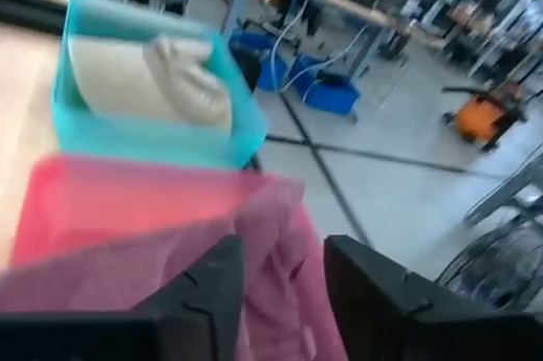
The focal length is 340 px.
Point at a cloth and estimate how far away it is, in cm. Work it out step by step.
Position in the image: (143, 81)
Edge pixels: (72, 64), (226, 88)
Span in pixels = sqrt((226 - 72)^2 + (88 - 64)^2) = 156 px
True span: about 15.6 cm
Depth = focal length * true span / span in pixels = 340 * 15.6 / 156 = 34.0 cm
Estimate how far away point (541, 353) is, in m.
0.038
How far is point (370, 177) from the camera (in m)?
2.097
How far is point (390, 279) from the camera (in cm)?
7.3
